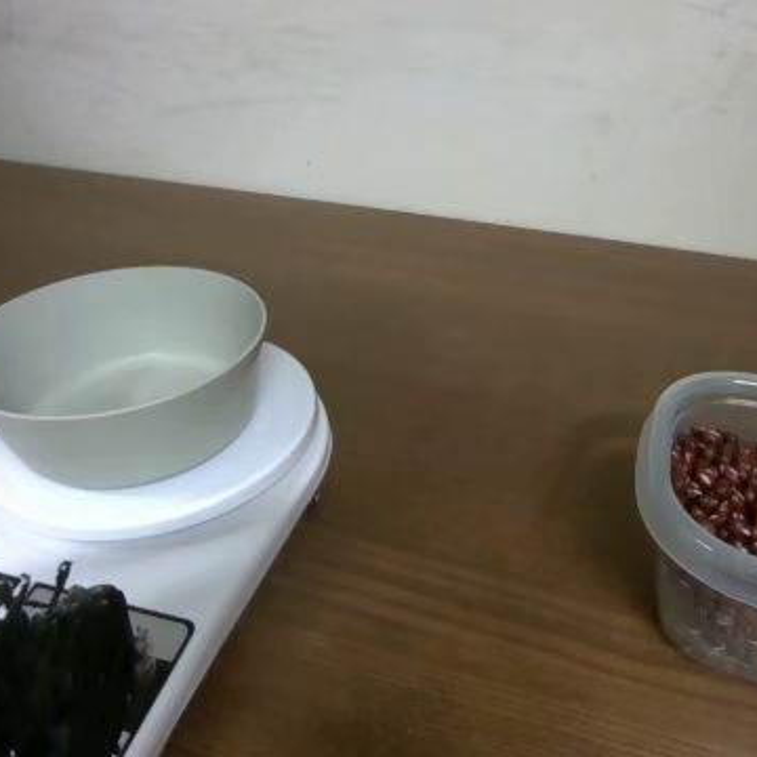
**Question:** Need the left-right offset of the bowl at (99, 369) wrt the fingertips.
a: right 18 cm
b: left 18 cm
**Answer:** b

**Question:** In which direction and by how much should the end effector translate sideways to align with the white scale at (177, 537)?
a: right 12 cm
b: left 12 cm
**Answer:** b

**Question:** Along the tool's pointing axis, how far past the tip is the bowl at (99, 369)?
a: 12 cm
b: 23 cm
**Answer:** b

